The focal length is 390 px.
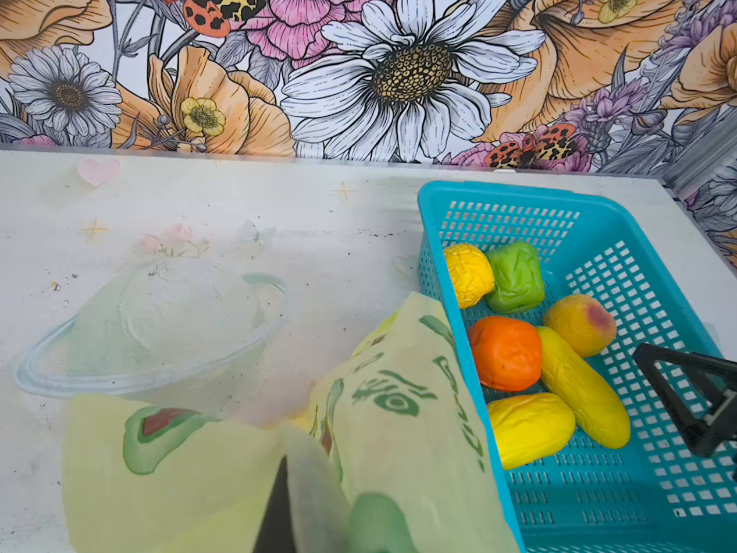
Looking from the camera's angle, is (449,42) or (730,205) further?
(730,205)

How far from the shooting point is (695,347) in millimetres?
439

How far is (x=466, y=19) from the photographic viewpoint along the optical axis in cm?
48.8

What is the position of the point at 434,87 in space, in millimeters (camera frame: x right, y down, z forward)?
(86, -246, 553)

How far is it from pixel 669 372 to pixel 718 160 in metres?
0.508

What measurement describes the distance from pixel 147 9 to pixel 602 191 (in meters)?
0.725

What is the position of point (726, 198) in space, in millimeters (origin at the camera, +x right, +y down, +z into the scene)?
(595, -128, 773)

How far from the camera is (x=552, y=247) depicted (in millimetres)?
551

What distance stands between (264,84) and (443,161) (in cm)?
32.1

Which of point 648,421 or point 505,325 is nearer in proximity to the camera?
point 505,325

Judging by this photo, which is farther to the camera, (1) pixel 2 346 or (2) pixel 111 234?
(2) pixel 111 234

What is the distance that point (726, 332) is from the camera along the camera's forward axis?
61.3 centimetres

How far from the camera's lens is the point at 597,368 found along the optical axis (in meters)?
0.515

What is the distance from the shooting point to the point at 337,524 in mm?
77

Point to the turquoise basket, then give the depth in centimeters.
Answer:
[545,198], 49.6 centimeters

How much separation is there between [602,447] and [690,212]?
564 millimetres

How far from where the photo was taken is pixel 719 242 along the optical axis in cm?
78.5

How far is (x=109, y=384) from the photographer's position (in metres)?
0.344
